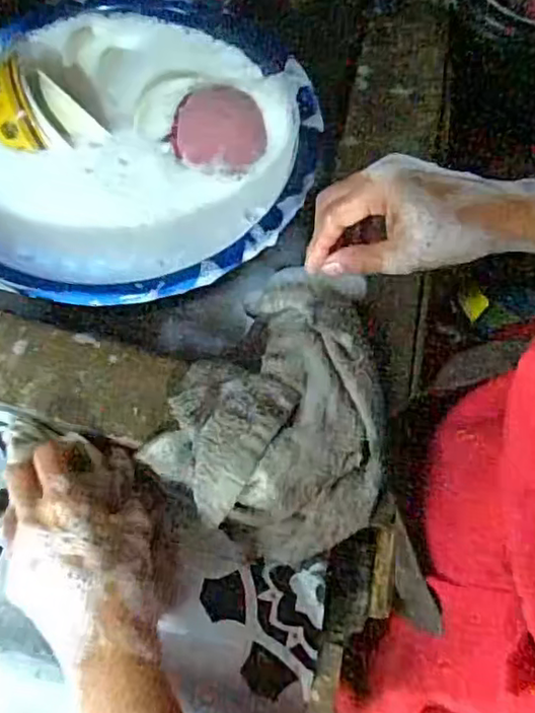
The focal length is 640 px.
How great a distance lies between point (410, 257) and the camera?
15.91 inches

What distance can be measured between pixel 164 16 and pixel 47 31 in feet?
0.41

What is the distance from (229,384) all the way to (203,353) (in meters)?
0.11

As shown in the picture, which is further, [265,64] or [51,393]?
[265,64]

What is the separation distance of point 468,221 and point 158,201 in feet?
0.91

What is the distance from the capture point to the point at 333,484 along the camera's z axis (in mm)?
441

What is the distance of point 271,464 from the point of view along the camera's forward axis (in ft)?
1.41

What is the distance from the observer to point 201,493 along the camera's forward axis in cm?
42.8

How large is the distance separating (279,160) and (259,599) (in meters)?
0.35

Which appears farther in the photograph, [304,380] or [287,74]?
[287,74]

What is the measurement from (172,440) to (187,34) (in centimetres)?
43.1

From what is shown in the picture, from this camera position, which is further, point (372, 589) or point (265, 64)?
point (265, 64)

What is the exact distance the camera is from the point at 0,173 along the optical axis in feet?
1.82

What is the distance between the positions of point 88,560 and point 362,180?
28.3 centimetres

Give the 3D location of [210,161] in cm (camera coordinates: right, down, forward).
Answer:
(-5.4, -18.4, 57.8)

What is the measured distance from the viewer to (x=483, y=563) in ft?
1.15

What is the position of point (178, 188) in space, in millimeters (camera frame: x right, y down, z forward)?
(-82, -155, 562)

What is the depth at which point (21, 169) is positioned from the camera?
0.56 meters

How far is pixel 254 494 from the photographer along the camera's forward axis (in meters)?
0.43

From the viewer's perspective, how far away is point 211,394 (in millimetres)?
455

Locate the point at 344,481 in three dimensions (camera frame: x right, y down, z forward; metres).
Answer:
(0.047, 0.076, 0.443)
